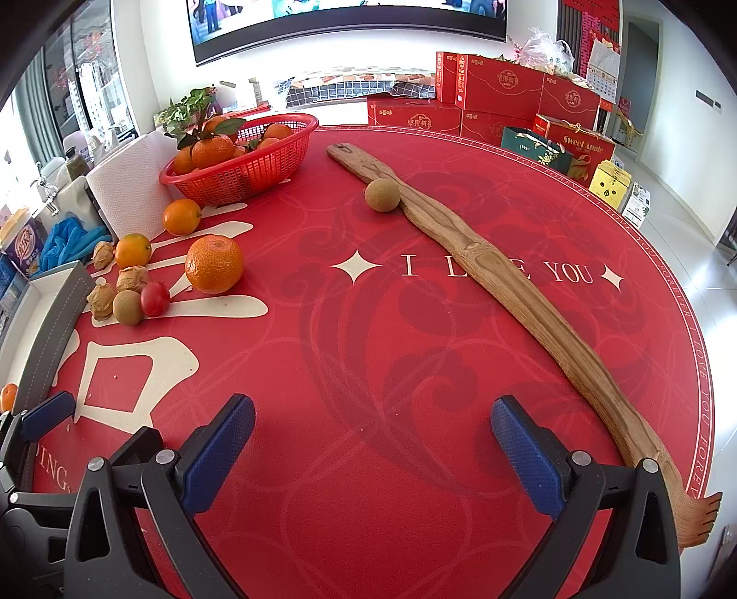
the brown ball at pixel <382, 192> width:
2.5 centimetres
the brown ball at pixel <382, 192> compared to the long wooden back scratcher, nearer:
the long wooden back scratcher
